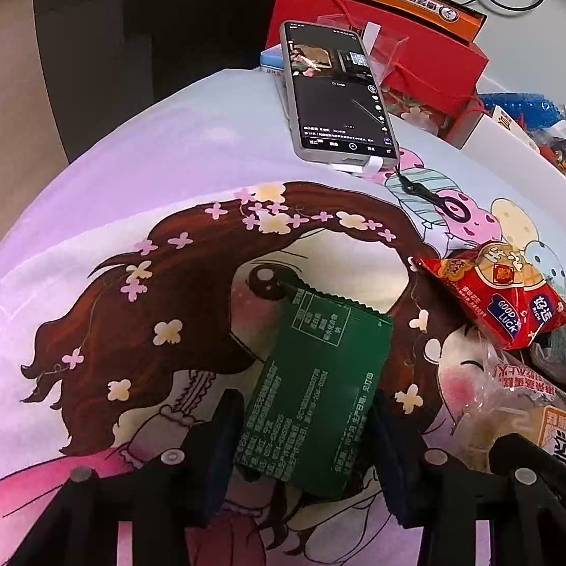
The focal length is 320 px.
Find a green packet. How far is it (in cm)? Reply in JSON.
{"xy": [311, 399], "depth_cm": 10.4}
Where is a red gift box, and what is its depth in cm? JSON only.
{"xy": [449, 67], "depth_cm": 29.0}
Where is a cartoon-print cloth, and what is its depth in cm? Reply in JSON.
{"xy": [131, 296], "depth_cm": 12.4}
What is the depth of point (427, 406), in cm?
13.4
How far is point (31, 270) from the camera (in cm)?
11.6
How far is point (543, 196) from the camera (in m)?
0.272
